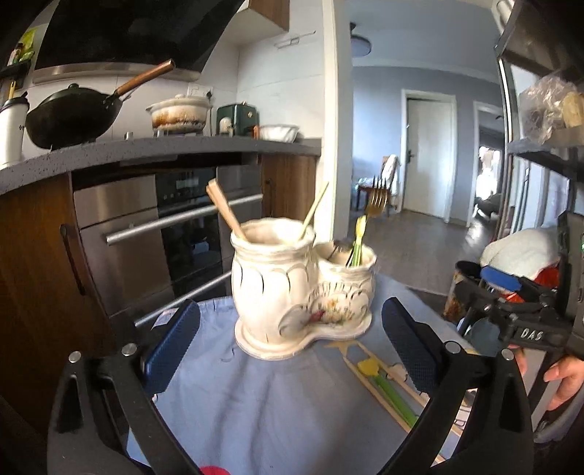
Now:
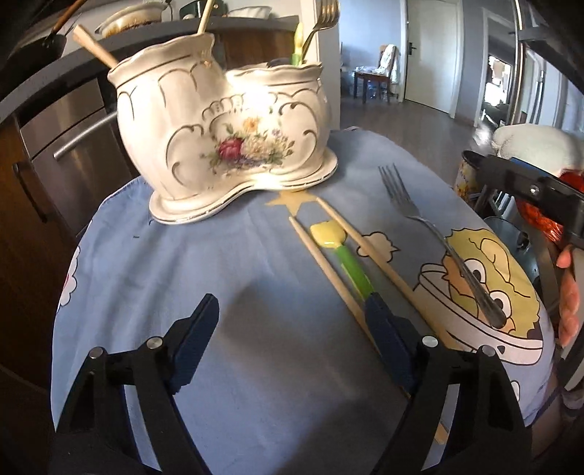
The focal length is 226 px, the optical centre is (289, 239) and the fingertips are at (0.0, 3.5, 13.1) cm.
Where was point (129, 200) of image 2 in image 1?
[204, 323]
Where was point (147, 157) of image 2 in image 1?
[264, 319]
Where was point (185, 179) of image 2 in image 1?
[285, 334]
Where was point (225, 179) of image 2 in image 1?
[305, 332]
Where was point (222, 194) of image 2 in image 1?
[300, 340]
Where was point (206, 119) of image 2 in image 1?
[310, 301]
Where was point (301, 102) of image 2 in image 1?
[363, 289]
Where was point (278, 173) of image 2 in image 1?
[338, 328]
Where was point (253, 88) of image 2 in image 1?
[337, 279]
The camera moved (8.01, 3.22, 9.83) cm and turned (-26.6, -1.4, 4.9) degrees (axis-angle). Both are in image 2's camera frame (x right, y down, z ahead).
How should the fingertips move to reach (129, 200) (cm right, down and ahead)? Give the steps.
Same point in image 1: (204, 323)
Lens distortion: too large to triangulate
Depth by eye ≈ 21.4 cm
Right of the camera ≈ -18.8 cm
Down from the camera ≈ -4.7 cm
Offset = (right, down, depth) - fingertips = (-18.8, -4.7, 21.4) - (0.0, 3.5, 13.1) = (-18.8, -8.2, 8.3) cm
If I closed now, would that point be between the fingertips? no
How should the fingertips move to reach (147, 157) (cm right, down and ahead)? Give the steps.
Same point in image 1: (264, 319)
Lens distortion: too large to triangulate
Depth by eye ≈ 12.4 cm
Right of the camera ≈ -9.7 cm
Down from the camera ≈ -5.6 cm
Offset = (right, down, depth) - fingertips = (-9.7, -5.6, 12.4) - (0.0, 3.5, 13.1) = (-9.7, -9.1, -0.7) cm
If I closed now, would that point be between the fingertips? no
